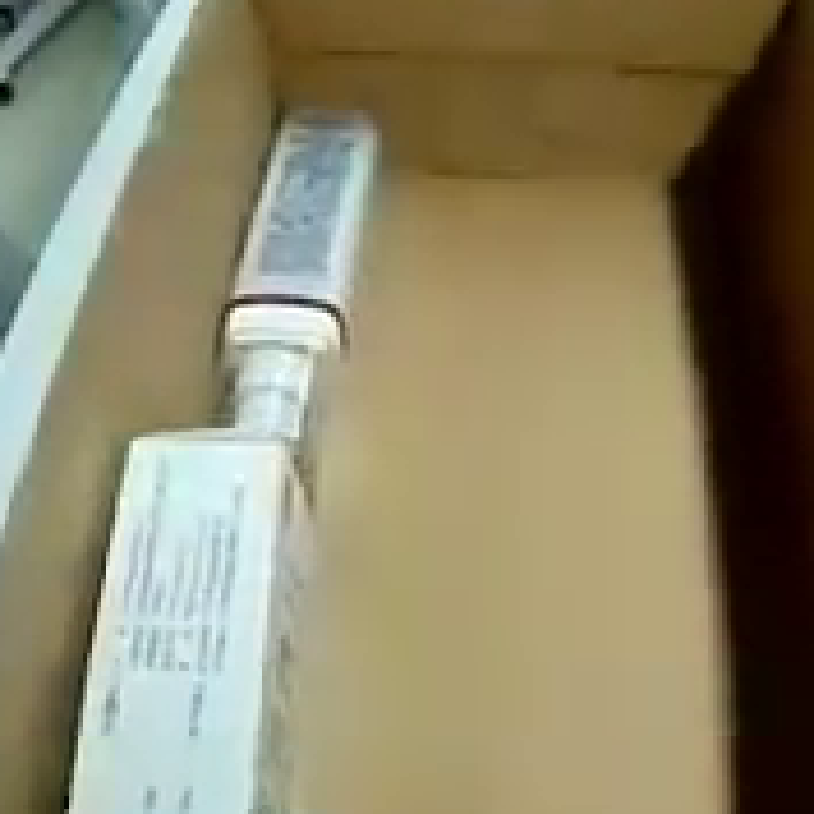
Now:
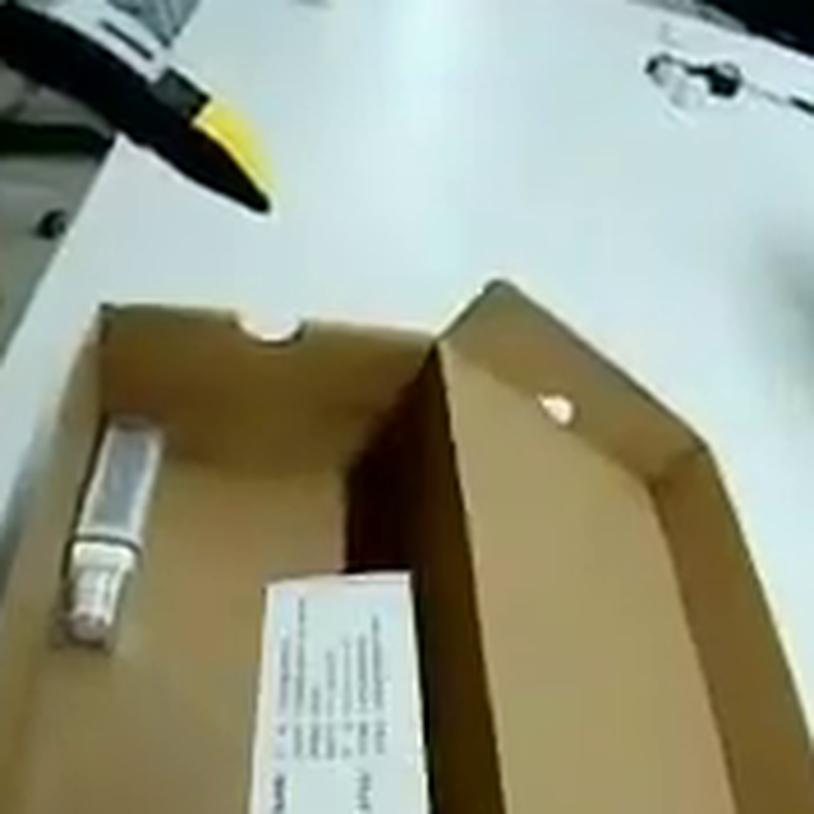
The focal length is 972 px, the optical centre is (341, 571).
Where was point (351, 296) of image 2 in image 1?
out of view
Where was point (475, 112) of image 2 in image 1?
out of view
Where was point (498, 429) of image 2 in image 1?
out of view
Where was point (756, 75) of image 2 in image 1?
out of view
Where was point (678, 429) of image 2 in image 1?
out of view
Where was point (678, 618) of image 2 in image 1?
out of view
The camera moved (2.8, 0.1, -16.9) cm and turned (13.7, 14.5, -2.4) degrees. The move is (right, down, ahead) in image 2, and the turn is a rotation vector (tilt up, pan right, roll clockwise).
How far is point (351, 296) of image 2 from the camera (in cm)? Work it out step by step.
Match in image 1: out of view, so can't triangulate
Depth ≈ 60.6 cm
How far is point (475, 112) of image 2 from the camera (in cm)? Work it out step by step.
Match in image 1: out of view, so can't triangulate
Depth ≈ 88.7 cm
